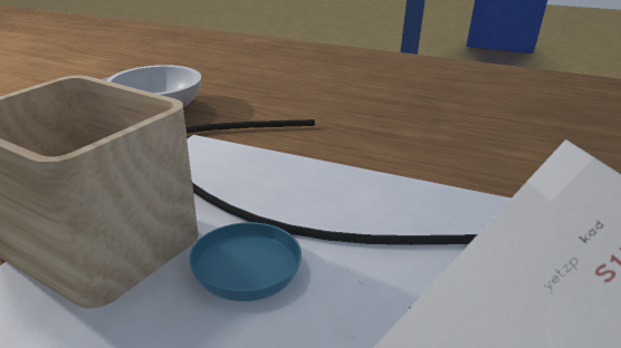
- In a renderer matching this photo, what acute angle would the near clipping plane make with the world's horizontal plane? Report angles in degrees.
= 62
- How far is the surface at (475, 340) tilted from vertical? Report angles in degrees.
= 33
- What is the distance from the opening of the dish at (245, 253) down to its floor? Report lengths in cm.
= 0.7
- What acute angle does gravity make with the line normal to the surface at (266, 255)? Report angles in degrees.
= 0
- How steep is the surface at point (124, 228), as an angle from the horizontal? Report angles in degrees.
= 90
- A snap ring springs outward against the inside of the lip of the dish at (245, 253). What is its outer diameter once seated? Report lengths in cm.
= 5.5
